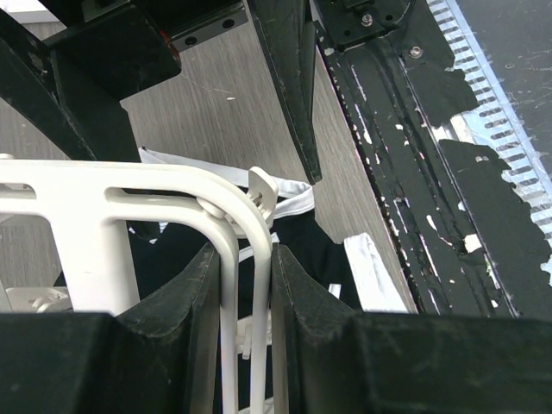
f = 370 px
> What's the depth to point (393, 197) in centimeters? Roughly is fine.
32 cm
> Could you estimate how far point (174, 273) is from the camera in centimeters? Roughly is fine.
33 cm
> Depth estimate for point (406, 48), please. Use centimeters. Roughly is fine.
35 cm
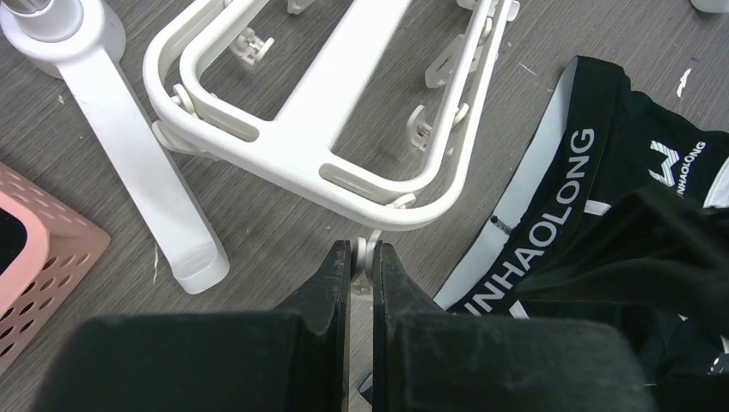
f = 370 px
> What's the depth to point (205, 142) in centimeters? Roughly is fine.
13 cm
> Could you estimate how far point (359, 17) is from the camera in centimeters? Roughly is fine.
17 cm
> Depth estimate for point (59, 333), please. Use centimeters. Roughly is fine.
22 cm
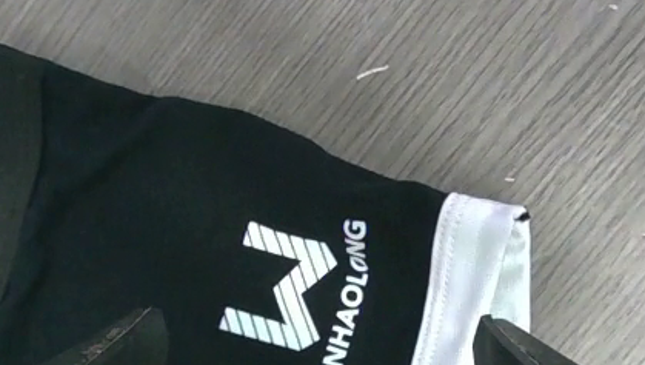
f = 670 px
> What's the depth to point (450, 177) in centimeters? Roughly is fine.
19 cm
> Could you estimate how far point (131, 222) is from the camera in centimeters? Roughly is fine.
20 cm
> Depth estimate for point (628, 134), please. Use centimeters. Roughly is fine.
19 cm
